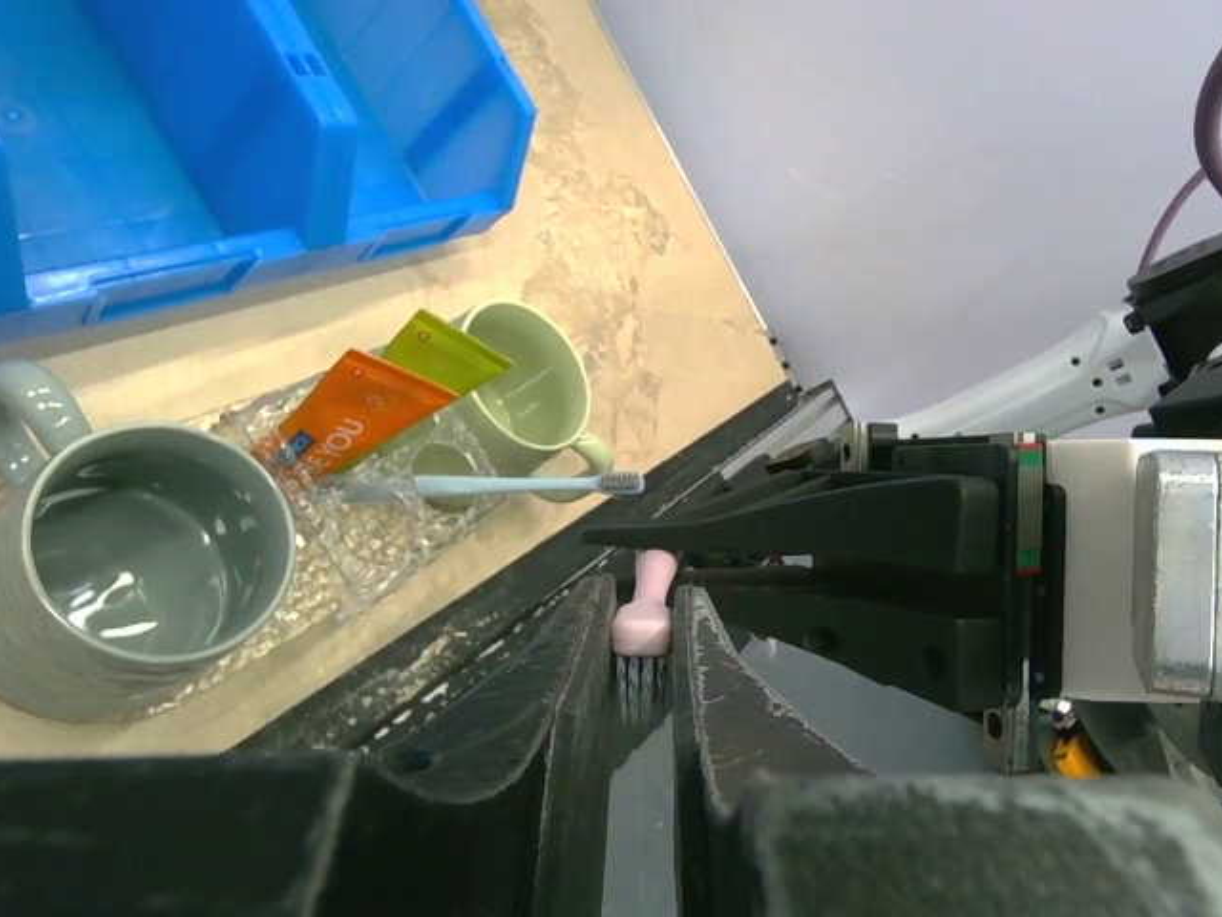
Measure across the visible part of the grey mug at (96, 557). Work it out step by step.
Real span ≈ 11.8 cm
Edges: (34, 712), (151, 424)
Span in the image = √((151 − 34)² + (712 − 424)²) = 311 px
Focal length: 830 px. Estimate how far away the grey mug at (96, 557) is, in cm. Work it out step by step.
Distance = focal length × real span / span in the image = 830 × 11.8 / 311 = 31.5 cm
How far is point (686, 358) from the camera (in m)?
0.741
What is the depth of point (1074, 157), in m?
0.725
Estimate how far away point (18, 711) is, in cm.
31.6
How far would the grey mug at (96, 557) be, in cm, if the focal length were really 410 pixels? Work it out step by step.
Distance = focal length × real span / span in the image = 410 × 11.8 / 311 = 15.6 cm
